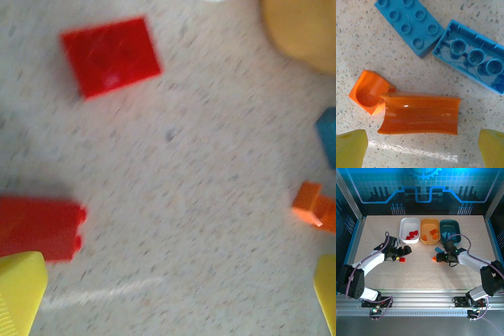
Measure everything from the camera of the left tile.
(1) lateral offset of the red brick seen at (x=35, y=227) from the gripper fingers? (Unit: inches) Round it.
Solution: Estimate: 3in to the left.
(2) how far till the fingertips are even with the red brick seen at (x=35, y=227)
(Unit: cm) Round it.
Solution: I'd say 4cm.
